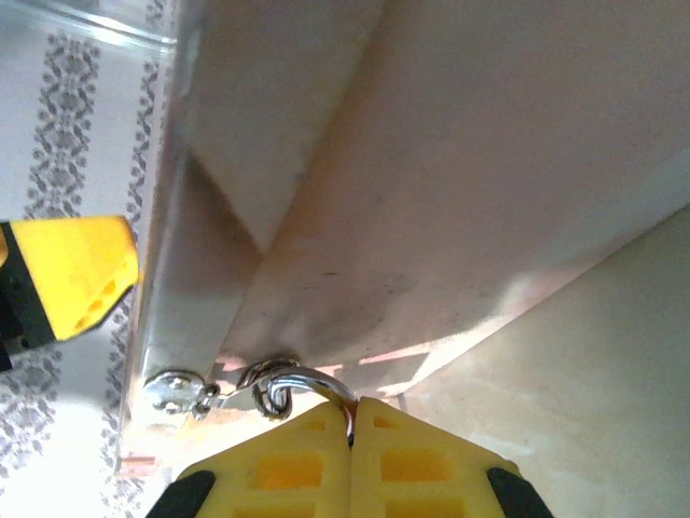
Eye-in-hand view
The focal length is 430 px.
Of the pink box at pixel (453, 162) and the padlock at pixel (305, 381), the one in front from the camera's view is the pink box.
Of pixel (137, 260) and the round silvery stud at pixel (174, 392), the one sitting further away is pixel (137, 260).
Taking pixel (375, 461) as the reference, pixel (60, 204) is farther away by 57.6 cm.
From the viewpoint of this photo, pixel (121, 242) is 17.8 cm away.
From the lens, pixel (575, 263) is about 8.8 cm away.
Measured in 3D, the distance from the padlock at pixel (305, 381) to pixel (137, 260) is 12.2 cm.
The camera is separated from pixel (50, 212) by 63.6 cm.
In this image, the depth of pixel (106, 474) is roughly 65.8 cm.
